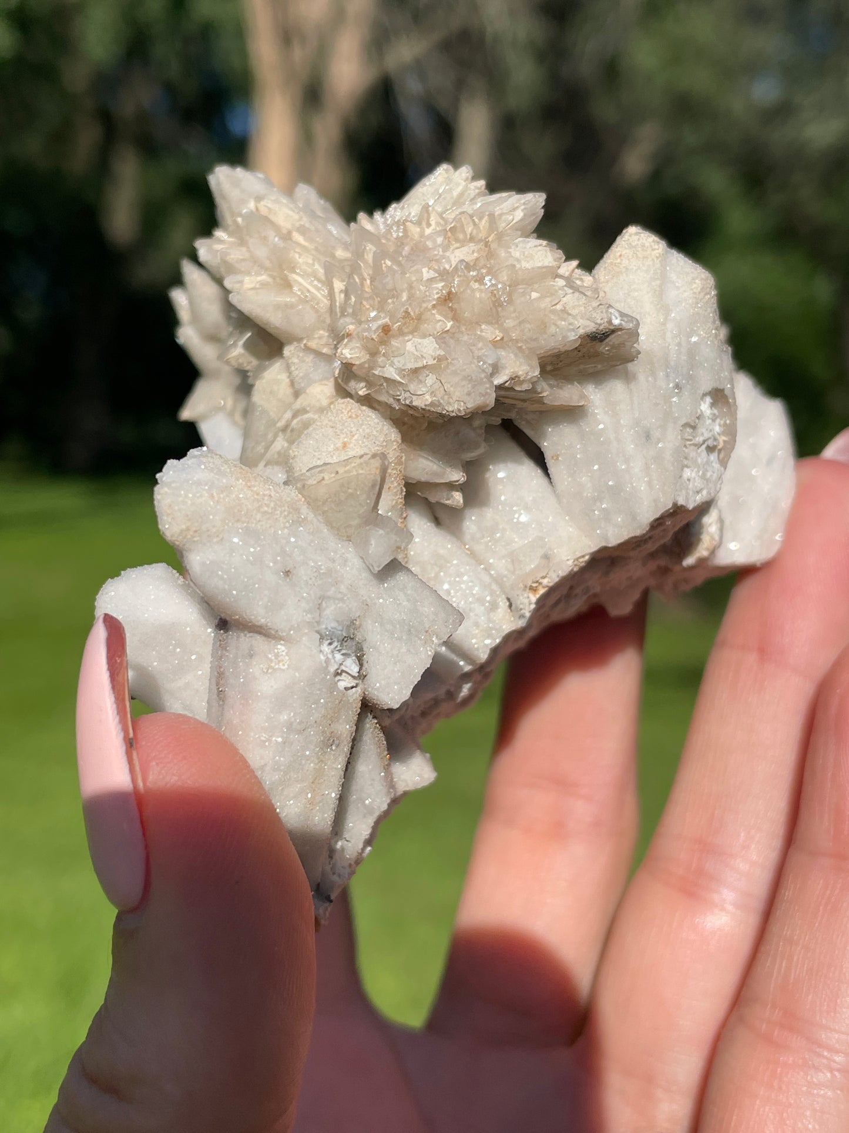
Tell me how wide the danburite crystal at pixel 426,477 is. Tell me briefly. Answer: Roughly 8.0 cm.
